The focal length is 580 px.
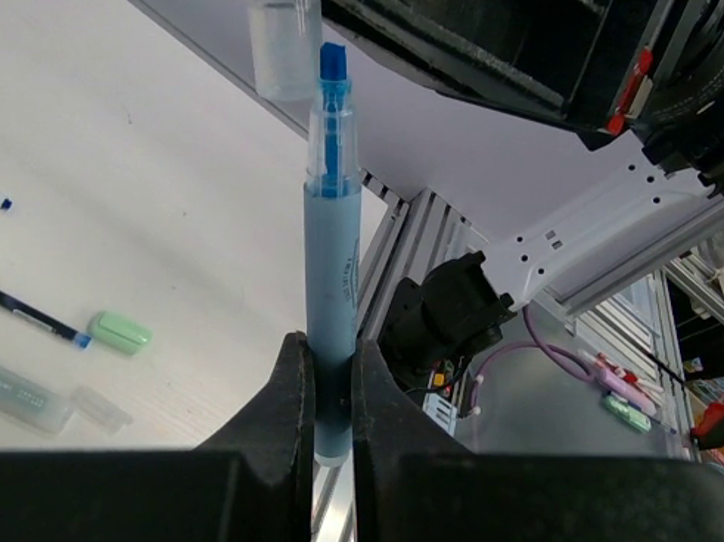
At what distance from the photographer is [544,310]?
0.86 metres

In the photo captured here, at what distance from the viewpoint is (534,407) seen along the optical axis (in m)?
0.72

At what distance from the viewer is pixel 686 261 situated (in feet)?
4.39

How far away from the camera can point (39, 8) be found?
0.61 metres

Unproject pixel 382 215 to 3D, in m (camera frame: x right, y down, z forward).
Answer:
(0.027, -0.073, 0.768)

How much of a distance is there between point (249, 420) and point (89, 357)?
392 millimetres

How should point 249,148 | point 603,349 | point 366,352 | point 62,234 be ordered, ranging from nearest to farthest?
point 366,352 → point 62,234 → point 249,148 → point 603,349

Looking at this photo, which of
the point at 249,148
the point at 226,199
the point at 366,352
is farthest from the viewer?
the point at 249,148

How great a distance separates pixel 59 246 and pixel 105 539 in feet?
1.64

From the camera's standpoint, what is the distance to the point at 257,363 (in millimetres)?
520

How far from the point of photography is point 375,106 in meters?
0.81

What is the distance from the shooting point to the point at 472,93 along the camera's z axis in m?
0.15

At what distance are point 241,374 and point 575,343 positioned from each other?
22.07 inches

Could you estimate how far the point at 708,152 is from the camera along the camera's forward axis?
253 millimetres

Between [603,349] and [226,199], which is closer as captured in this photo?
[226,199]

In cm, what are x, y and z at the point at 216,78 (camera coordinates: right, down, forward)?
(-18.4, -24.3, 72.3)

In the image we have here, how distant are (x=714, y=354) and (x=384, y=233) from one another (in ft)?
5.00

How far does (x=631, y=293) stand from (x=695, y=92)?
37.88 inches

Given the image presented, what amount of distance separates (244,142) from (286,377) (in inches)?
24.07

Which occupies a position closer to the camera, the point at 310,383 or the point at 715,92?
the point at 310,383

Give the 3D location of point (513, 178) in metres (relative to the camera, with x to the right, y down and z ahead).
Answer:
(0.217, -0.132, 0.828)

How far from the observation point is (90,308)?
1.491 ft

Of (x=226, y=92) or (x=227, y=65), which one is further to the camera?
(x=227, y=65)
